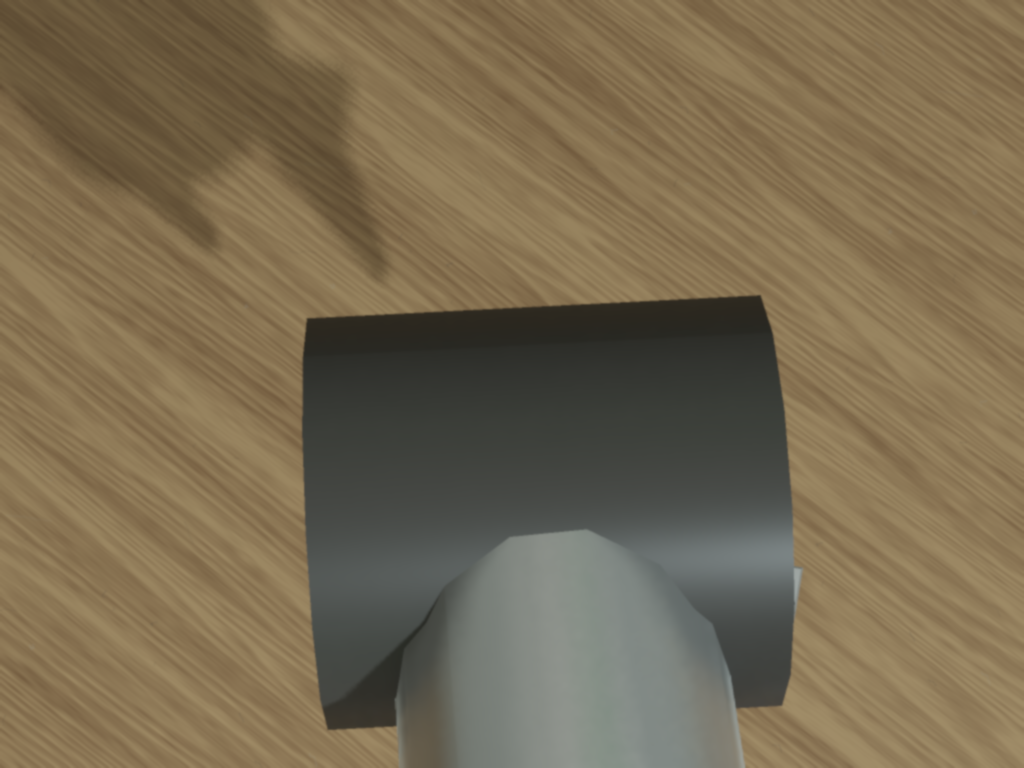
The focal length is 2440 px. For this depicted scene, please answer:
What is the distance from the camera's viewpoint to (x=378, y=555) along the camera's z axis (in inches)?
14.17

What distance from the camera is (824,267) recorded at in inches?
36.90

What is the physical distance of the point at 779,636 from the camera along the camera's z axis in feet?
1.20

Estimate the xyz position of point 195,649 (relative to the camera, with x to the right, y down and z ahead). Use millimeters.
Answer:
(-117, 98, 902)

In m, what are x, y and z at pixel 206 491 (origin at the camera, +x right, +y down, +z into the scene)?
(-0.115, 0.040, 0.916)

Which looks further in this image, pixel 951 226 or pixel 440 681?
pixel 951 226

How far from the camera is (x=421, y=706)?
356mm

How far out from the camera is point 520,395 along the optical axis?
0.37m

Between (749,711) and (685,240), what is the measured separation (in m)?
0.18

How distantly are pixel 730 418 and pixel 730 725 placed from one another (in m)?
0.04

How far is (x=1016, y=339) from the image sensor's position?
3.053 feet

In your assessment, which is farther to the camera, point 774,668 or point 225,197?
point 225,197

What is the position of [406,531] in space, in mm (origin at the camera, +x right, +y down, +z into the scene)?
(-16, 22, 359)

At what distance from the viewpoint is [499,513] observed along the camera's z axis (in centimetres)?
36.0

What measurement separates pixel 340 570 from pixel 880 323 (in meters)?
0.60

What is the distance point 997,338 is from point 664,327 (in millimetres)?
578

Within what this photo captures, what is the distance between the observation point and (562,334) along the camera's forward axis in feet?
1.23

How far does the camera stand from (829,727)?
0.90 metres

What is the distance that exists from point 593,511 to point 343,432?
39mm

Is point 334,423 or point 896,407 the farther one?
point 896,407
